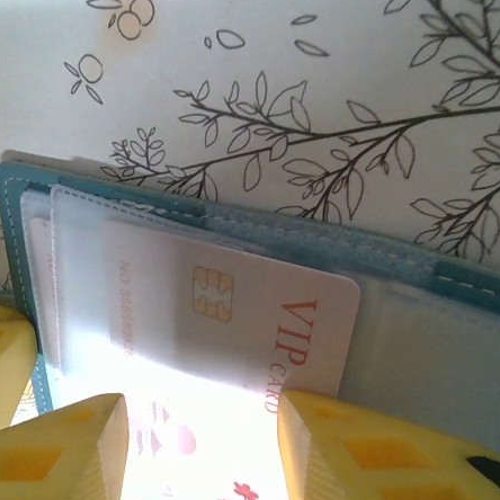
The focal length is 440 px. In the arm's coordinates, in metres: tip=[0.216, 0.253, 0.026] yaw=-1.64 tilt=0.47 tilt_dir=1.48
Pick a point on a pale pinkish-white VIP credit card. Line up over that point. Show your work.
Pale pinkish-white VIP credit card: at (264, 312)
Going straight down, the gripper lands at: (221, 385)
Gap right in the picture ≈ 0.009 m
Gap up in the picture ≈ 0.022 m
Picture right, in the arm's axes = (cos(yaw), sin(yaw)) = (cos(-1.64), sin(-1.64)) = (-0.069, -0.998)
Picture up, in the arm's axes = (-sin(yaw), cos(yaw)) = (0.998, -0.069)
Move = gap right × picture right + gap up × picture up = 0.009 × (-0.069, -0.998) + 0.022 × (0.998, -0.069) = (0.021, -0.010) m
Target = tip + move = (0.216, 0.253) + (0.021, -0.010) = (0.237, 0.243) m
Distance to move = √(0.021² + (-0.010)²) = 0.023 m
Lined up before the move (within 0.02 m)? 0.023 ≥ 0.02, so no
